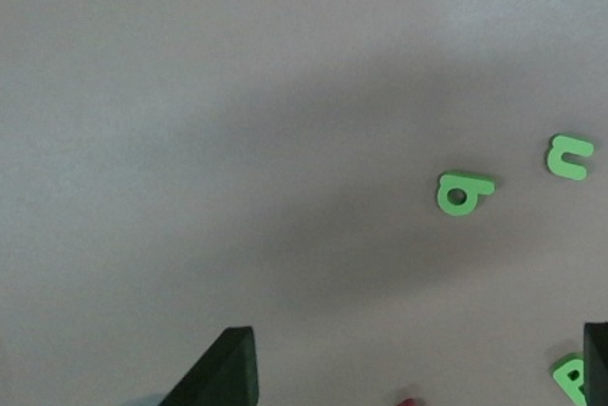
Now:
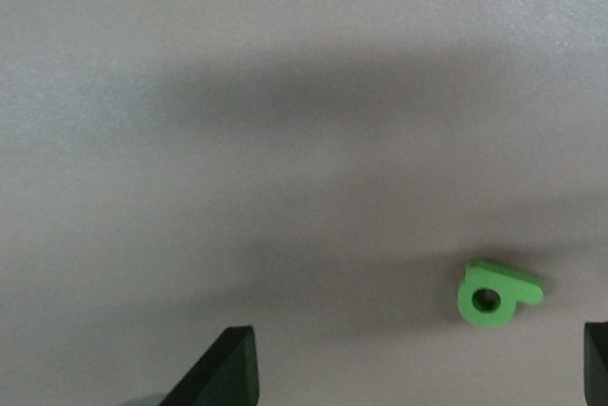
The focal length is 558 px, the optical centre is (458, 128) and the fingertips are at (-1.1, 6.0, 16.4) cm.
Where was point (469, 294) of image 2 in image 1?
[444, 194]
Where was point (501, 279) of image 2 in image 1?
[465, 181]
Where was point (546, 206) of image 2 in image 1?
[488, 126]
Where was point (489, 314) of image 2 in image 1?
[460, 206]
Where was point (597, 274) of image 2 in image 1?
[530, 168]
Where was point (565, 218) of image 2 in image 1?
[502, 132]
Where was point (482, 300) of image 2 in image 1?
[454, 197]
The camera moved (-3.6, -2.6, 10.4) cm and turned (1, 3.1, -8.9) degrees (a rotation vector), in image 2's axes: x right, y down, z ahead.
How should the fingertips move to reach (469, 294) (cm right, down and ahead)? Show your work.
In image 1: (444, 194)
Lens distortion: small
Corrected for the turn = (444, 194) rotated by (-1, -3.1, 8.9) degrees = (403, 199)
Shift in y = 199 - 294 = -95 px
Pixels from centre = 199 - 128 = 71 px
Depth = (focal length * move down - pixels from centre * move ahead) / shift = (558 * (-2.6) - 71 * 10.4) / (-95) = (-1450.8 - 738.4) / (-95) = -2189.2 / (-95) = 23.0 cm
Right of the camera = (x - centre x) * depth / focal length = (469 - 458) * 23.0 / 558 = 0.5 cm
Down from the camera = (y - centre y) * depth / focal length = (294 - 128) * 23.0 / 558 = 6.8 cm
Offset = (right, down, depth) - fingertips = (0.5, 6.8, 23.0) - (-1.1, 6.0, 16.4) = (1.6, 0.8, 6.6) cm
Between the fingers? no
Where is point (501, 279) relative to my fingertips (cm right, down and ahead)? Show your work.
In image 1: (465, 181)
Lens distortion: small
Corrected for the turn = (465, 181) rotated by (-1, -3.1, 8.9) degrees = (426, 189)
Shift in y = 189 - 279 = -90 px
Pixels from centre = 189 - 128 = 61 px
Depth = (focal length * move down - pixels from centre * move ahead) / shift = (558 * (-2.6) - 61 * 10.4) / (-90) = (-1450.8 - 634.4) / (-90) = -2085.2 / (-90) = 23.2 cm
Right of the camera = (x - centre x) * depth / focal length = (501 - 458) * 23.2 / 558 = 1.8 cm
Down from the camera = (y - centre y) * depth / focal length = (279 - 128) * 23.2 / 558 = 6.3 cm
Offset = (right, down, depth) - fingertips = (1.8, 6.3, 23.2) - (-1.1, 6.0, 16.4) = (2.9, 0.3, 6.8) cm
Between the fingers? no
